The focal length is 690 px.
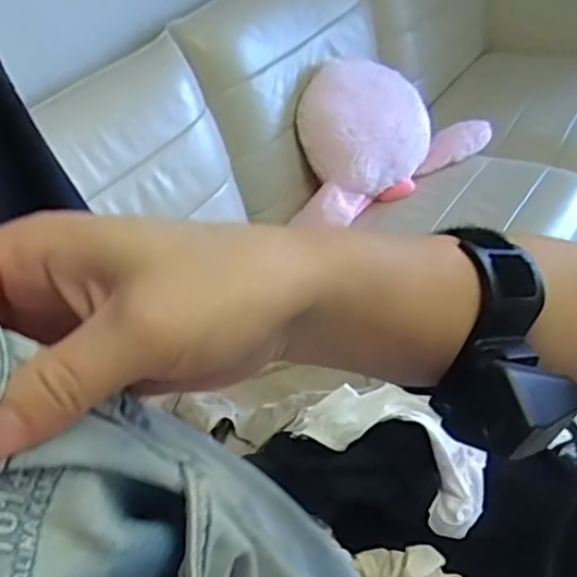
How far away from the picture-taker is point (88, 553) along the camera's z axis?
193 mm

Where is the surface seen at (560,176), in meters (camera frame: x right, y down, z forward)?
(0.673, -0.264, 1.840)

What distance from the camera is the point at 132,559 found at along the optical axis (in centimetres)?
20.2

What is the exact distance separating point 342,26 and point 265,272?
183.2cm

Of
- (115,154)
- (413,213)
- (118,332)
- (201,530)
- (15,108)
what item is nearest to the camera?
(118,332)

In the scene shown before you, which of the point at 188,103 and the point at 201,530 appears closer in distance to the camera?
the point at 201,530

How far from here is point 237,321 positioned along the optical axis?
0.195m

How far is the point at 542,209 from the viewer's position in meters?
1.905

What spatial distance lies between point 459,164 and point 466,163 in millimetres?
25

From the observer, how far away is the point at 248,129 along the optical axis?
1.681 metres

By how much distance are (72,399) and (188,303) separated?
0.131 feet

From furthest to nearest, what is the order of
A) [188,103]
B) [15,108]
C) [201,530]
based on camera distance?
[188,103] → [15,108] → [201,530]

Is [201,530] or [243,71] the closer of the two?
[201,530]

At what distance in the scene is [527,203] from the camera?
6.209ft

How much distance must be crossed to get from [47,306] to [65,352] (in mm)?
22

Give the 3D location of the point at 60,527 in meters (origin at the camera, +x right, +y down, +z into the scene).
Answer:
(-0.067, 0.070, 0.189)

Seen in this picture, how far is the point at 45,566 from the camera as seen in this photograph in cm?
18.6

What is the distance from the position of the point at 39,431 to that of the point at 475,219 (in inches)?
75.15

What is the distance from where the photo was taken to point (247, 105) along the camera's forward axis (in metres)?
1.677

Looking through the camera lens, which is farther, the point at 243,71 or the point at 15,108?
the point at 243,71

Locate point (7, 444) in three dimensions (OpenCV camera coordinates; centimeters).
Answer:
(-7.5, 4.1, 17.4)

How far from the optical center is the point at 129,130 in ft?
4.555

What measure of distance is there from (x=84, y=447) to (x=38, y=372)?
2.7 cm
